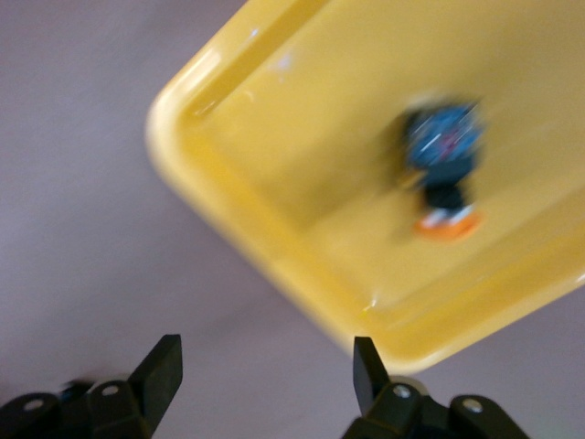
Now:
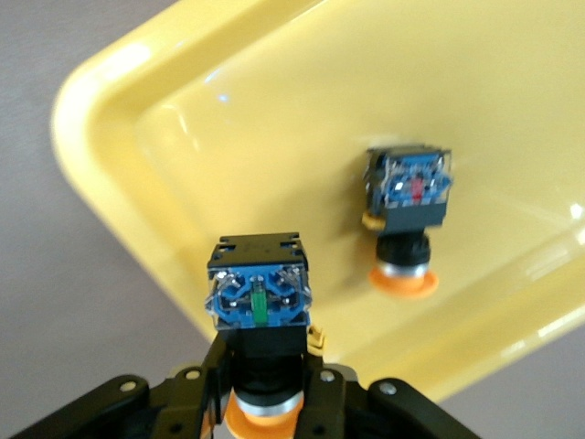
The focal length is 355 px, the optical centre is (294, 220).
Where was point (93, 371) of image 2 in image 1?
[197, 321]
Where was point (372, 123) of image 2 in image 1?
[400, 88]
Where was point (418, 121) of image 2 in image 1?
[445, 78]
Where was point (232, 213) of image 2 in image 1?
[286, 185]
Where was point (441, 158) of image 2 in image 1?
[467, 113]
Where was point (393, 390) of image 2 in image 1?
on the gripper
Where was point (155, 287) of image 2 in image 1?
[233, 252]
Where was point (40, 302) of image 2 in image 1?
[152, 270]
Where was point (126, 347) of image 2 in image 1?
[218, 301]
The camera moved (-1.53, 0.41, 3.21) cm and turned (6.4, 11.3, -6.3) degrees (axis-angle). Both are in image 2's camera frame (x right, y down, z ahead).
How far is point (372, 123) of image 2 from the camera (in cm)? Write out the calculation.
Match in image 1: (400, 88)
Lens distortion: small
Without the rotation = (400, 88) rotated by (-6.4, -11.3, 6.3) degrees = (336, 144)
Parallax in x = 336 - 372 = -36 px
Pixels from centre = 336 - 294 = 42 px
Depth = (focal length * move right - pixels from centre * move ahead) / parallax = (355 * (-1.53) - 42 * 3.21) / (-36) = (-543.15 - 134.82) / (-36) = -677.97 / (-36) = 18.8 cm
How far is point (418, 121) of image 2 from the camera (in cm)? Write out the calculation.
Match in image 1: (445, 78)
Lens distortion: small
Without the rotation = (445, 78) rotated by (-6.4, -11.3, 6.3) degrees = (375, 141)
Parallax in x = 375 - 418 = -43 px
Pixels from centre = 375 - 294 = 81 px
Depth = (focal length * move right - pixels from centre * move ahead) / parallax = (355 * (-1.53) - 81 * 3.21) / (-43) = (-543.15 - 260.01) / (-43) = -803.16 / (-43) = 18.7 cm
